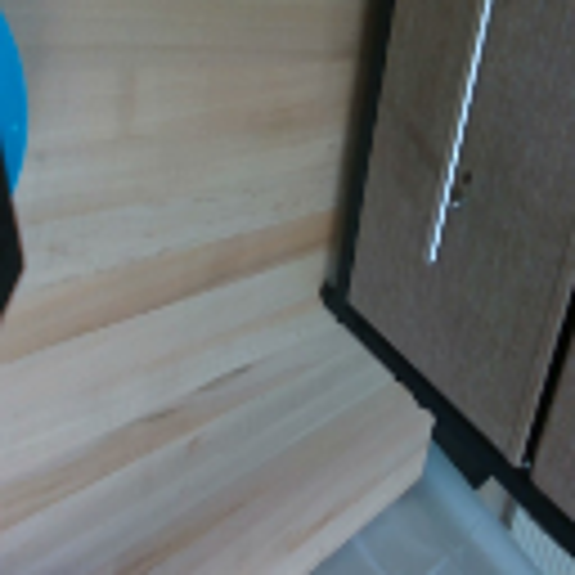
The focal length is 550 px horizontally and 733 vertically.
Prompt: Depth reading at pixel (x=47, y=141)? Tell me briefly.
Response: Looks like 13.8 inches.

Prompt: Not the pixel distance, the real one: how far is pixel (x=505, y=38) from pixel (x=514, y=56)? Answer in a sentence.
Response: I'd say 0.5 inches.

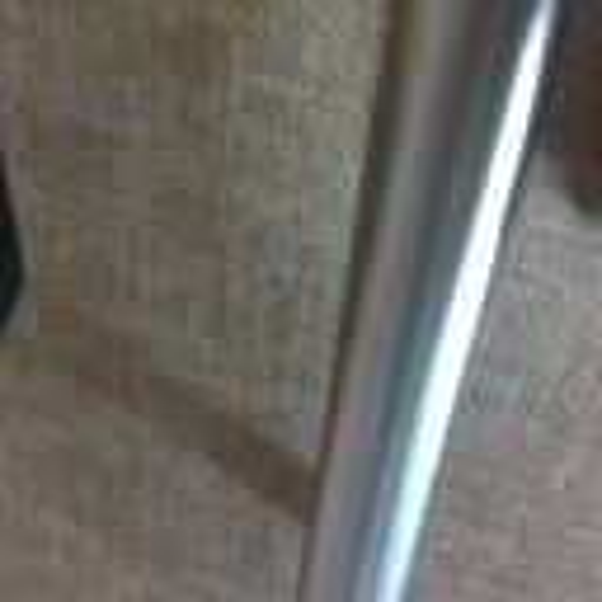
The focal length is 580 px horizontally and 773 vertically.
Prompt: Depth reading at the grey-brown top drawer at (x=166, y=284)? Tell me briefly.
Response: Looks like 3.4 inches.

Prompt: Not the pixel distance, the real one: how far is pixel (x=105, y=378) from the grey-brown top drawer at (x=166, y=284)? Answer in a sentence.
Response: I'd say 0.8 inches.

